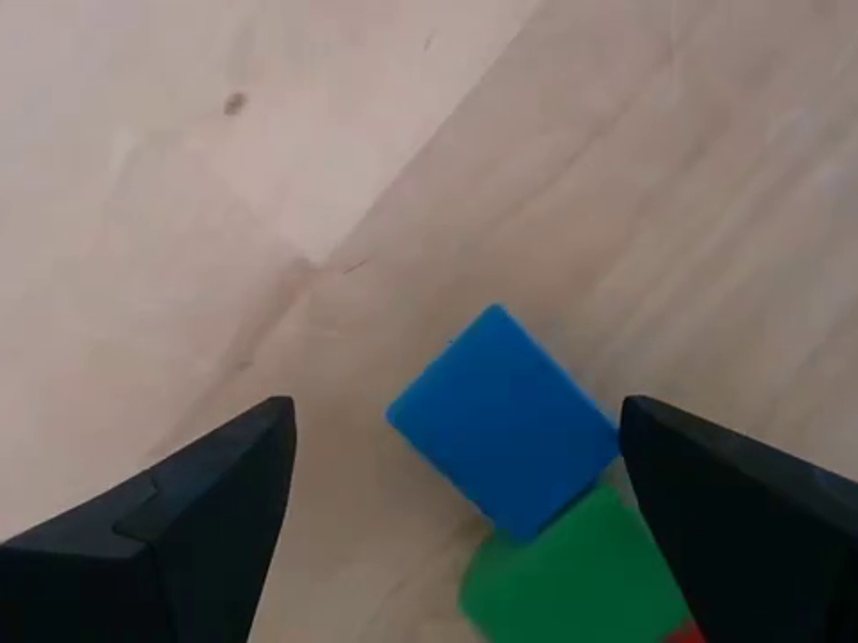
Printing this photo line by line beginning at the top, would the green block located at x=580, y=588 start printing earlier than the blue block located at x=496, y=413?
Options: yes | no
Answer: no
Scanning this photo from bottom to top, which do you reach first, the green block located at x=580, y=588 or the blue block located at x=496, y=413?
Options: the green block | the blue block
Answer: the green block
